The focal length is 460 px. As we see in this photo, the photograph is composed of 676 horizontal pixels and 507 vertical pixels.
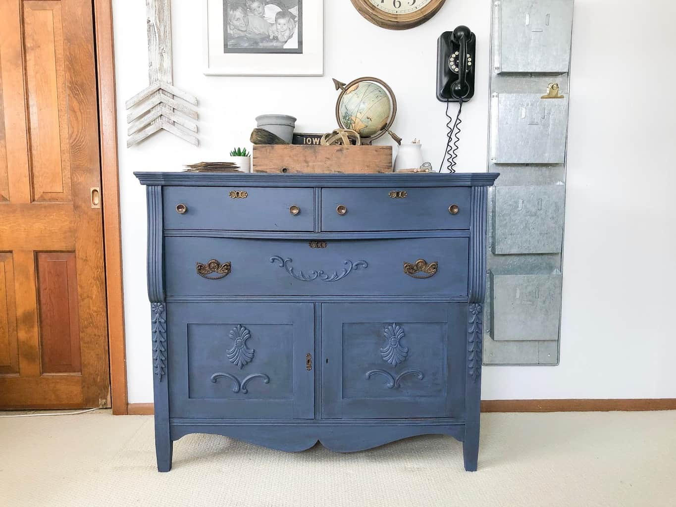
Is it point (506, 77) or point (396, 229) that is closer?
point (396, 229)

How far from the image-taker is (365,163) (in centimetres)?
174

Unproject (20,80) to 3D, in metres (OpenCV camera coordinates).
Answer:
(-1.46, -0.79, 2.11)

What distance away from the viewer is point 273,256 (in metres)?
1.65

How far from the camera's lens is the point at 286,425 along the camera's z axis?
1.71 meters

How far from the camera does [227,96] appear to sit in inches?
83.0

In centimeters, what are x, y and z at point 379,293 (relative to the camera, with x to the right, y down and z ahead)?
(15, 15, 167)

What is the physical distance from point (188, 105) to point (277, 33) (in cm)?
52

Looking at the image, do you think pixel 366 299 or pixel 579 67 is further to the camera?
pixel 579 67

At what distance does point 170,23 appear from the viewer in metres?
2.06

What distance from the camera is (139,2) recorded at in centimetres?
205

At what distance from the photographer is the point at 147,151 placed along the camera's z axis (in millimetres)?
2125

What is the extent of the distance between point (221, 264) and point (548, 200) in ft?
5.03

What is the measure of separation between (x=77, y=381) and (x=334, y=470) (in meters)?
1.37

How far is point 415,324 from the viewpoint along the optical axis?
1688 mm

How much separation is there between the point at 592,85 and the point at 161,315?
2.14 meters

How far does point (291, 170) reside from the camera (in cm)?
175

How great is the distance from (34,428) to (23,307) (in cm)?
57

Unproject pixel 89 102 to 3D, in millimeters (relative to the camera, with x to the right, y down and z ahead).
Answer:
(-1143, -696, 2109)

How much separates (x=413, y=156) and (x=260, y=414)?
120 cm

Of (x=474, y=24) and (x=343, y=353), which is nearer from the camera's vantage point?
(x=343, y=353)
